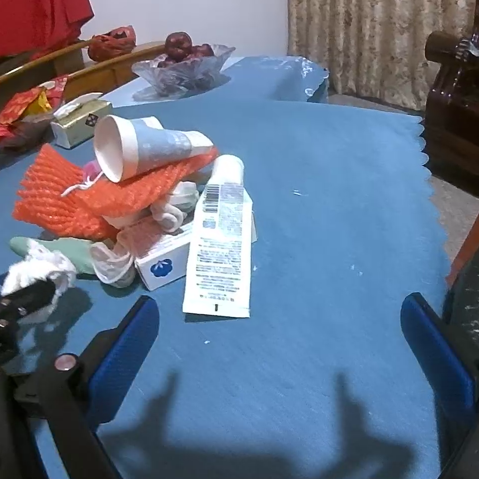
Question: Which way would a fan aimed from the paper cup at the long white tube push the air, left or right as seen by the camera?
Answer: Right

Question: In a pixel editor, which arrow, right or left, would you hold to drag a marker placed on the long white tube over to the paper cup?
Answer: Left

